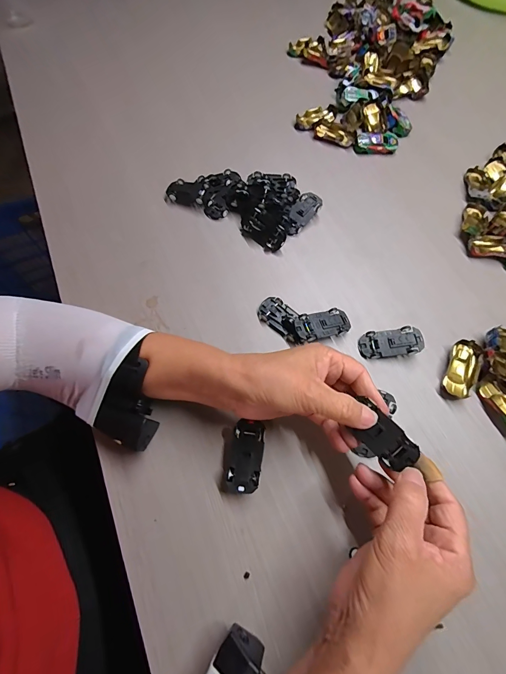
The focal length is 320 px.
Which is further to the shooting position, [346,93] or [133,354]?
[346,93]

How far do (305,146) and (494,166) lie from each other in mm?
279

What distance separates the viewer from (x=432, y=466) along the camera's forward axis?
0.250 metres

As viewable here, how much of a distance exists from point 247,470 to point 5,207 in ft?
3.132

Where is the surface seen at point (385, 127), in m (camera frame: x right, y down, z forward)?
(0.203, -0.322, 0.491)

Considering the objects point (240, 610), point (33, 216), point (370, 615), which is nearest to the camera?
point (370, 615)

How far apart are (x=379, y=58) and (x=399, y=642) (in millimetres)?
749

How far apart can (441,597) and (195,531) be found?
0.190 m

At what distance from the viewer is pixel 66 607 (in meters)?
0.323

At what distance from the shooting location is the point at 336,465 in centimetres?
30.9

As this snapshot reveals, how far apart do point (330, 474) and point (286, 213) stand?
1.035 ft

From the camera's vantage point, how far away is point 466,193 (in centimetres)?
45.6

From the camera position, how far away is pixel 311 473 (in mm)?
308

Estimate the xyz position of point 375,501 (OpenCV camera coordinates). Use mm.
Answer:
(101, 136, 264)

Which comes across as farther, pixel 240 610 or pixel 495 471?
pixel 495 471

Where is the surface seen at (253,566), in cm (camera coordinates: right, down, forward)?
(0.0, 19.8, 27.5)

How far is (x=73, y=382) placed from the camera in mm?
282

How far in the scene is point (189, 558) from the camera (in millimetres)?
277

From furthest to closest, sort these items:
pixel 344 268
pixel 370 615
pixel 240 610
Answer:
pixel 344 268
pixel 240 610
pixel 370 615

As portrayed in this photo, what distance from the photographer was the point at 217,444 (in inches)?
12.46

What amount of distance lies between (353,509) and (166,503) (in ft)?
0.565

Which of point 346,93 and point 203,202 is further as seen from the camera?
point 346,93

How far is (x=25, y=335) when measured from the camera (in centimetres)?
28.6
